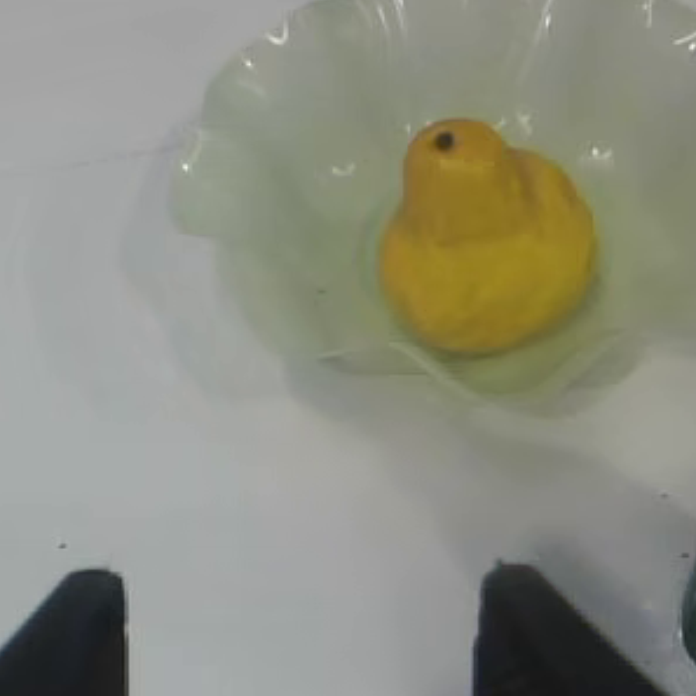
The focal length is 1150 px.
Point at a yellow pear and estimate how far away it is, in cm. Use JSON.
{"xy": [483, 247], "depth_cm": 36.8}
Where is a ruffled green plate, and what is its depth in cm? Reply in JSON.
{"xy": [629, 83], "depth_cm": 44.9}
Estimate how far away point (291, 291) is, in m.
0.408
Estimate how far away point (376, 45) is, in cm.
46.6
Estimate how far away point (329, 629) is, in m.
0.350
